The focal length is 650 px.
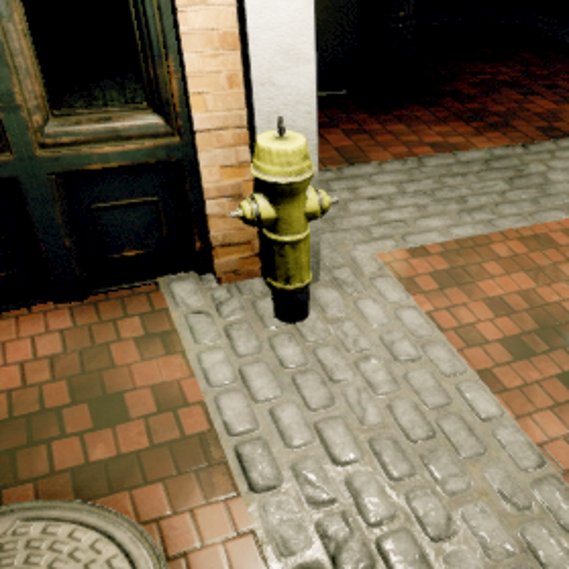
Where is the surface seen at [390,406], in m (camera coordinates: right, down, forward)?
(0.50, 0.57, 2.98)

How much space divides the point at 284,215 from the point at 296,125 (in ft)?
1.58

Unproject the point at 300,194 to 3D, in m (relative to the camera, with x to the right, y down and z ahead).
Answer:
(0.10, -0.40, 3.19)

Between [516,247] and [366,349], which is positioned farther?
[516,247]

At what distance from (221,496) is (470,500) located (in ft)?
3.32

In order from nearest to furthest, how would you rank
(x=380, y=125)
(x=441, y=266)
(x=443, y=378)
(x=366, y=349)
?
1. (x=443, y=378)
2. (x=366, y=349)
3. (x=441, y=266)
4. (x=380, y=125)

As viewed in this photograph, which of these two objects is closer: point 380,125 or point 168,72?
point 168,72

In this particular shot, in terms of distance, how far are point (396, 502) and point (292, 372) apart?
93 cm

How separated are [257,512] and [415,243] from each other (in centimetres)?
227

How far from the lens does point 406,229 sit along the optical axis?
173 inches

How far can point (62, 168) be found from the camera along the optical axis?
11.4ft

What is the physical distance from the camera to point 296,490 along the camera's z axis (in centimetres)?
261

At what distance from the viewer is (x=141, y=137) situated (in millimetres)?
3556

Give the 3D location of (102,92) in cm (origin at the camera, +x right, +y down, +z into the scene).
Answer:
(-80, -87, 352)

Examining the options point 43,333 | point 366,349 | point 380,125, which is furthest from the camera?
point 380,125

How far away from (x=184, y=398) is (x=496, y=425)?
4.78 ft

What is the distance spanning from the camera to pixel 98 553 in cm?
241

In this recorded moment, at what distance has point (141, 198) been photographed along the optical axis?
373 cm

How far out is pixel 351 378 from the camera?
125 inches

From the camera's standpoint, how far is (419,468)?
8.72 ft

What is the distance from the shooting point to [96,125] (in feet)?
11.4

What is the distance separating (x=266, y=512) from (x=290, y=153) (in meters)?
1.55
